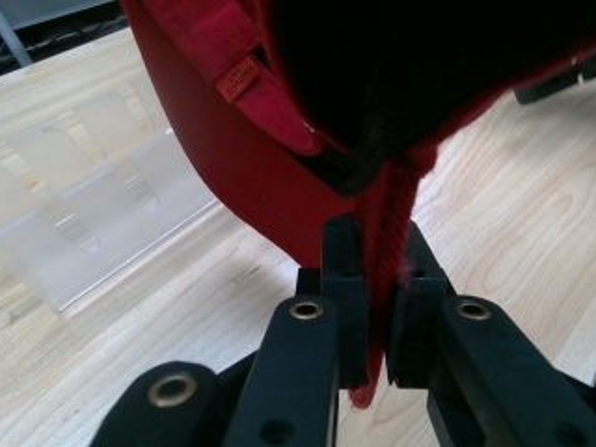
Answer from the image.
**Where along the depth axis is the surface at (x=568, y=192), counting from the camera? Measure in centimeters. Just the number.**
26.4

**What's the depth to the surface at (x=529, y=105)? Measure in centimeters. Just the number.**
32.7

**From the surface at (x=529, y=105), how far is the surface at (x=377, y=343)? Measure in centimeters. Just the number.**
32.6

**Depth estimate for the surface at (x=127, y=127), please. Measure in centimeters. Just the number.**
27.7

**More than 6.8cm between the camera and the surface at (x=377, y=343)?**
Yes

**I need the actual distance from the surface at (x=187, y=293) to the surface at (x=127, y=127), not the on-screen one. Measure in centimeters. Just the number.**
12.2

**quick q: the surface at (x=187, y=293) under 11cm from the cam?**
No

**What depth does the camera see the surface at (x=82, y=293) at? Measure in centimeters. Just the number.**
24.2

